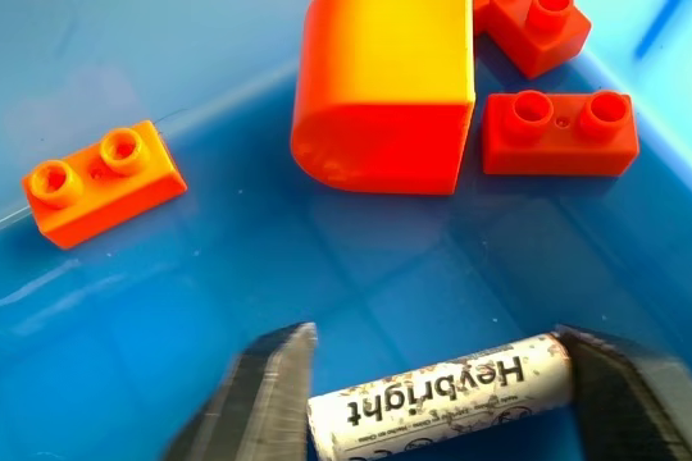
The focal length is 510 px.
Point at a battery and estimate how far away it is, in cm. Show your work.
Location: (441, 400)
Endpoints: (432, 365), (451, 437)
Size in the image = √((451 − 432)² + (437 − 365)²) = 74 px
Real size ≈ 1.4 cm
Depth = focal length × real size / size in the image = 510 × 1.4 / 74 = 9.6 cm
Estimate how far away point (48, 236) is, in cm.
11.2
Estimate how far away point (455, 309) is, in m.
0.11
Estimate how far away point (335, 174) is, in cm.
11.4
